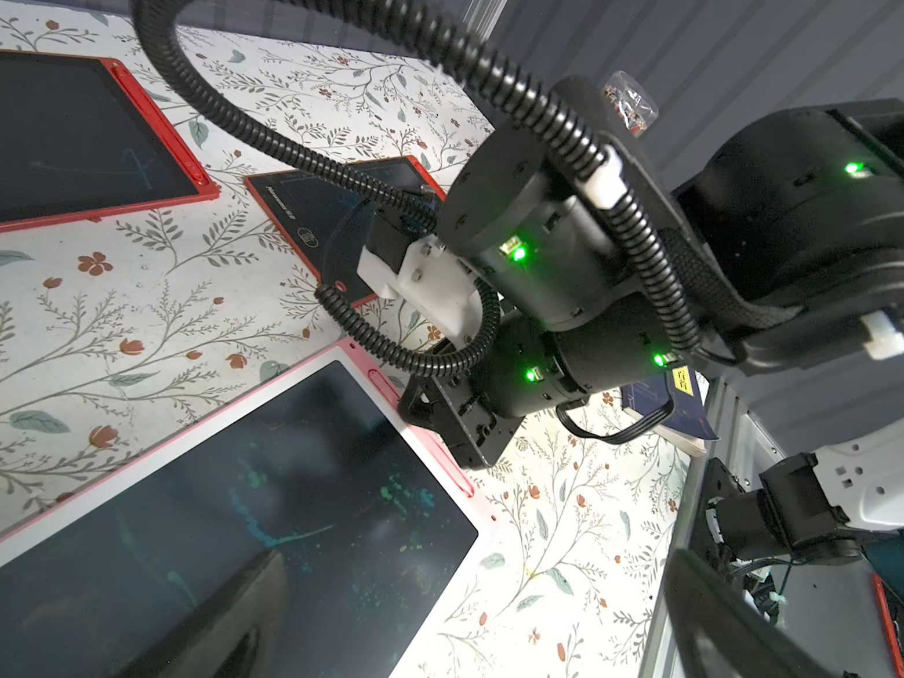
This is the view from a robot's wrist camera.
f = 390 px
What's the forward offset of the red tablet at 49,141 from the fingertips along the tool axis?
Approximately 0.235 m.
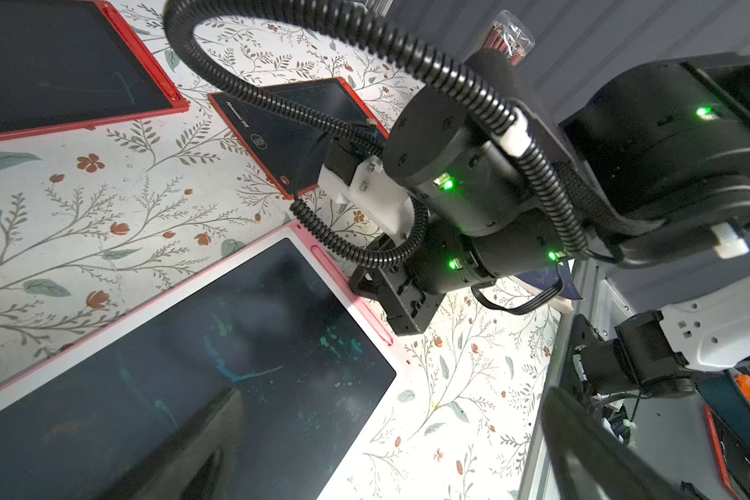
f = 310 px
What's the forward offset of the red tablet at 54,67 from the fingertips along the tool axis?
Approximately 0.232 m.
